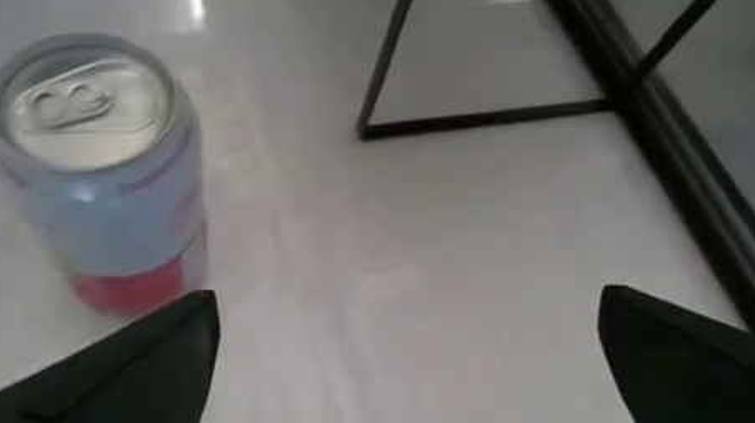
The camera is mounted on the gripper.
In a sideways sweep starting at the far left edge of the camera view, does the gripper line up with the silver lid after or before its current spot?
before
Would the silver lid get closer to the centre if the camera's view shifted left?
yes
